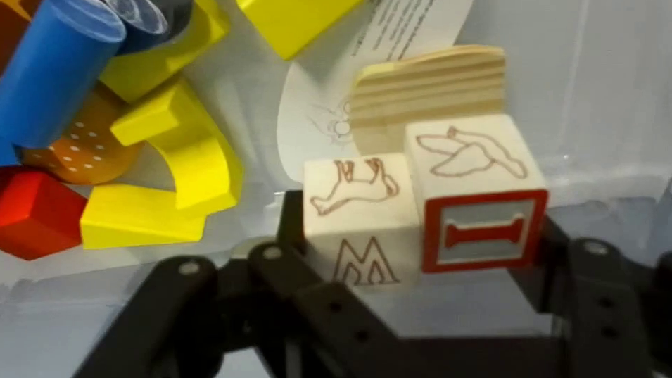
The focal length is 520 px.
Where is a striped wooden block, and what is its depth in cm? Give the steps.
Pixel: (440, 85)
Opposite edges: (349, 117), (503, 81)
Apparent size = √((503 - 349)² + (117 - 81)²) = 158 px
Actual size ≈ 6.9 cm
Distance from the camera = focal length × actual size / apparent size = 520 × 6.9 / 158 = 22.7 cm
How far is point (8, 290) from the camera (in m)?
0.27
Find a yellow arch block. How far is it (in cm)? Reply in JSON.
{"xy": [169, 120], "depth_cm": 21.7}
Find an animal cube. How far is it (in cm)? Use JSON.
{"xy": [481, 192], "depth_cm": 12.7}
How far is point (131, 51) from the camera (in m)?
0.21
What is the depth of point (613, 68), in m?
0.25
